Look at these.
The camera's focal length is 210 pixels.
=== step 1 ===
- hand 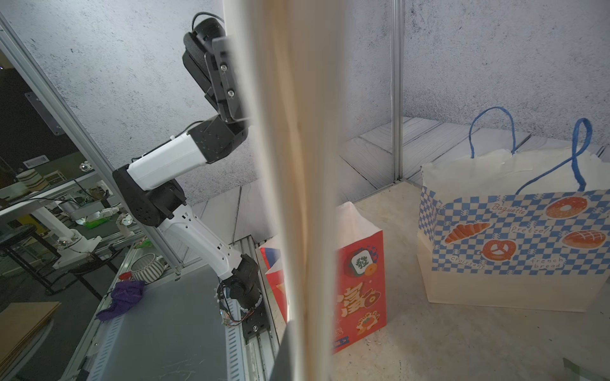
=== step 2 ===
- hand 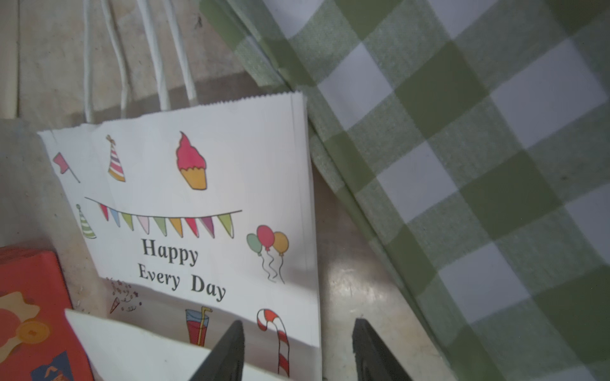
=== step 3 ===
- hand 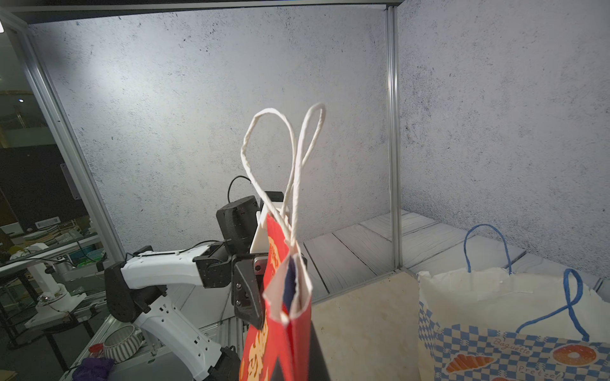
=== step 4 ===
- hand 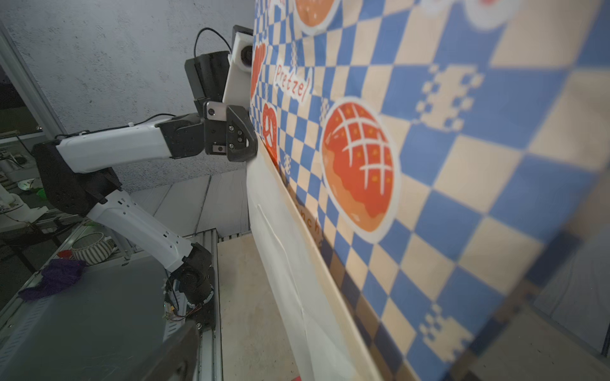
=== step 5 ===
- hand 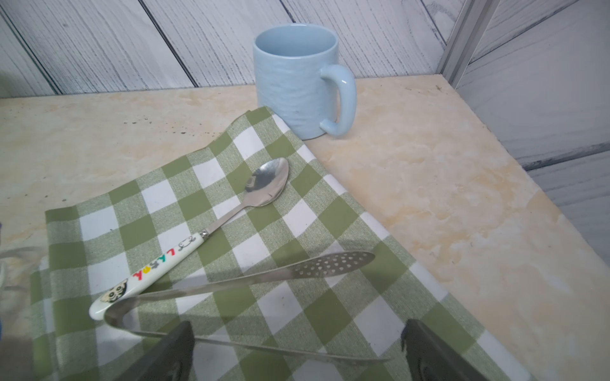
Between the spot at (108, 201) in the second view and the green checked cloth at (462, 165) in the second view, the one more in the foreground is the green checked cloth at (462, 165) in the second view.
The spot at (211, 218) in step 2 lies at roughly 0.123 m from the camera.
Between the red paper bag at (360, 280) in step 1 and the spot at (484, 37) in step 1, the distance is 0.636 m.
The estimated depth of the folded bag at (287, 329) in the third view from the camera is 0.065 m.
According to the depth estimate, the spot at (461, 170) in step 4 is 0.047 m from the camera.
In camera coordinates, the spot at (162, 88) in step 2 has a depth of 0.125 m.
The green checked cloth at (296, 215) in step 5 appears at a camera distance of 0.178 m.
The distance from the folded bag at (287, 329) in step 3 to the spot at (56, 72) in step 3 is 0.793 m.
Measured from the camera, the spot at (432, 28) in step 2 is 0.077 m away.
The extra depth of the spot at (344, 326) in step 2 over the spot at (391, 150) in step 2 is 0.033 m.
